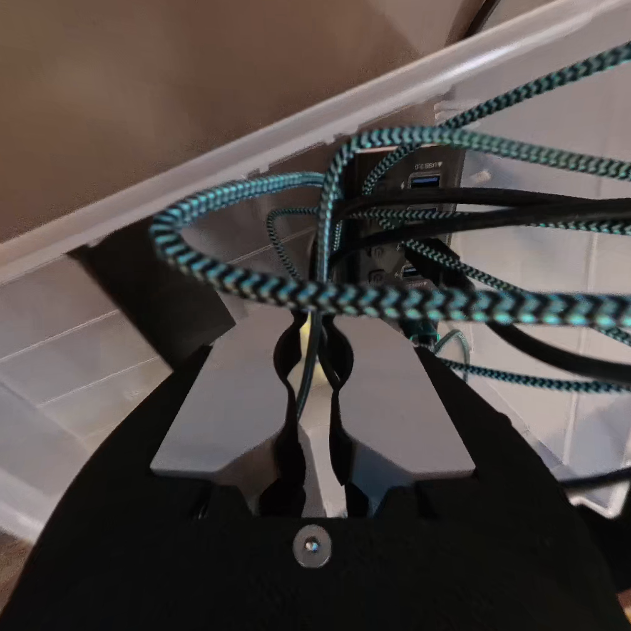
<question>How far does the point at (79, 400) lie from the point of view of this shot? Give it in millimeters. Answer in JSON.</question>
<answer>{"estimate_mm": 200}</answer>
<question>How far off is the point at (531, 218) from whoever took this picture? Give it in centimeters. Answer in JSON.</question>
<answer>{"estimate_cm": 8}</answer>
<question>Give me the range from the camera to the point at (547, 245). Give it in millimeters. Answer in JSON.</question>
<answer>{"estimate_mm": 150}</answer>
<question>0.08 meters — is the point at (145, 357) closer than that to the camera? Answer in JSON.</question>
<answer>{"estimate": false}</answer>
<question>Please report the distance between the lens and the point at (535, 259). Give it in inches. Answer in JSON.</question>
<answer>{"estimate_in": 6}</answer>
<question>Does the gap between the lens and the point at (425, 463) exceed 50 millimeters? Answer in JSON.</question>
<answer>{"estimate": true}</answer>
